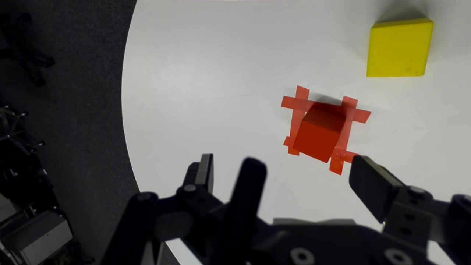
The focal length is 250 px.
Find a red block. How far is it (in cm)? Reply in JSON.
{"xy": [322, 123], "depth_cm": 32.4}
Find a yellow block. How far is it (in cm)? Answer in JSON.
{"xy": [399, 38], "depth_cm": 24.2}
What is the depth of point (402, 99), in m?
0.306
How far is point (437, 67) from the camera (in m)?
0.277
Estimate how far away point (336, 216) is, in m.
0.428
